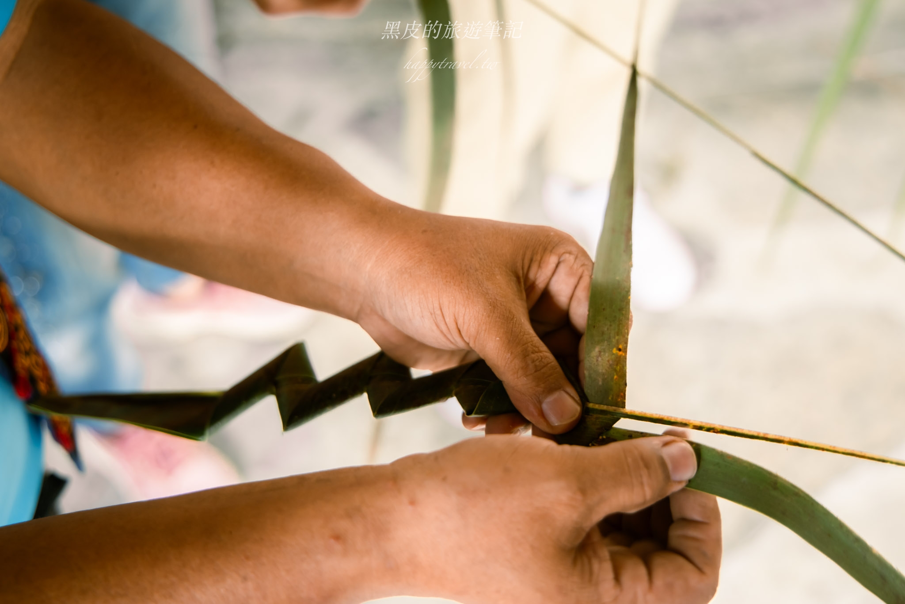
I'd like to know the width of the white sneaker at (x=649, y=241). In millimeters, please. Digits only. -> 97
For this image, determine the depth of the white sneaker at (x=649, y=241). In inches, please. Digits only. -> 32.5
